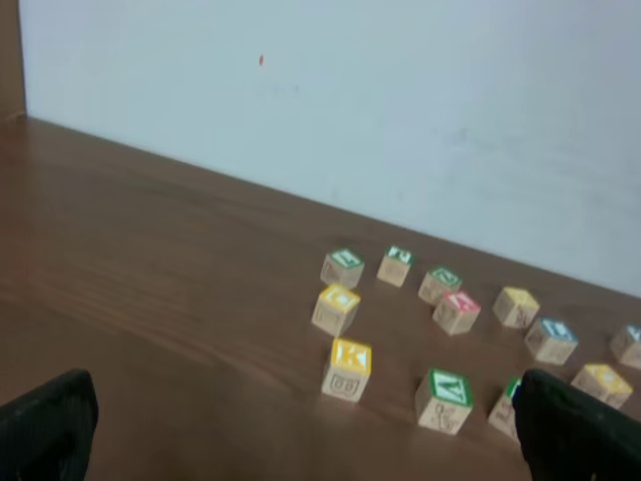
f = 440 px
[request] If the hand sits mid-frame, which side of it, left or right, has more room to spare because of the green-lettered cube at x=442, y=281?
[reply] left
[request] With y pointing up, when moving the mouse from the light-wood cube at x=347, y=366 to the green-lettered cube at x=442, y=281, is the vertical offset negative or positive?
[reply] positive
